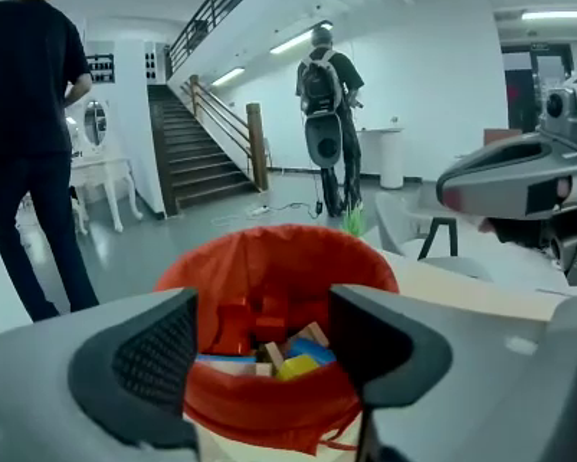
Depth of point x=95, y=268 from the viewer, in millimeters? 1365 millimeters, roughly.
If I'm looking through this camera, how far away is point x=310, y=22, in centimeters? About 235.1 centimeters from the camera.
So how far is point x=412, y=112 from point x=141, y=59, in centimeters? Around 335.6 centimeters, point to point.
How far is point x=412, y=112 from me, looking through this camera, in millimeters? Around 2386 millimeters.
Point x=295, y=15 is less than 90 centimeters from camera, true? no
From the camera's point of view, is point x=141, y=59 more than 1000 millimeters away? yes
